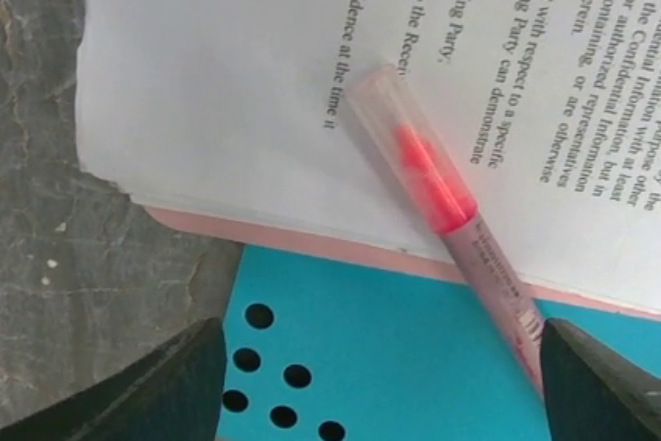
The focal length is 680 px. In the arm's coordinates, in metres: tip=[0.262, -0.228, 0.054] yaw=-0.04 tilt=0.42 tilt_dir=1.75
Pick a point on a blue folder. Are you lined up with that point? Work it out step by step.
Blue folder: at (378, 390)
Where the gripper would land: (393, 273)
Gap right in the picture ≈ -0.005 m
Gap up in the picture ≈ -0.037 m
Picture right, in the arm's axes = (cos(yaw), sin(yaw)) = (cos(-0.04), sin(-0.04)) = (0.999, -0.040)
Picture up, in the arm's axes = (-sin(yaw), cos(yaw)) = (0.040, 0.999)
Move = gap right · picture right + gap up · picture up = -0.005 · (0.999, -0.040) + (-0.037) · (0.040, 0.999) = (-0.006, -0.037) m
Goal = tip + move = (0.262, -0.228) + (-0.006, -0.037) = (0.256, -0.265) m
Distance to move = √((-0.006)² + (-0.037)²) = 0.037 m
Lined up (within 0.02 m)? 0.037 ≥ 0.02, so no
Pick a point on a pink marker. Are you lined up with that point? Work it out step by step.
Pink marker: at (382, 102)
Where the gripper would land: (393, 273)
Gap right in the picture ≈ -0.002 m
Gap up in the picture ≈ 0.046 m
Picture right, in the arm's axes = (cos(yaw), sin(yaw)) = (cos(-0.04), sin(-0.04)) = (0.999, -0.040)
Picture up, in the arm's axes = (-sin(yaw), cos(yaw)) = (0.040, 0.999)
Move = gap right · picture right + gap up · picture up = -0.002 · (0.999, -0.040) + 0.046 · (0.040, 0.999) = (0.000, 0.046) m
Goal = tip + move = (0.262, -0.228) + (0.000, 0.046) = (0.262, -0.182) m
Distance to move = √(0.000² + 0.046²) = 0.046 m
Lined up (within 0.02 m)? 0.046 ≥ 0.02, so no
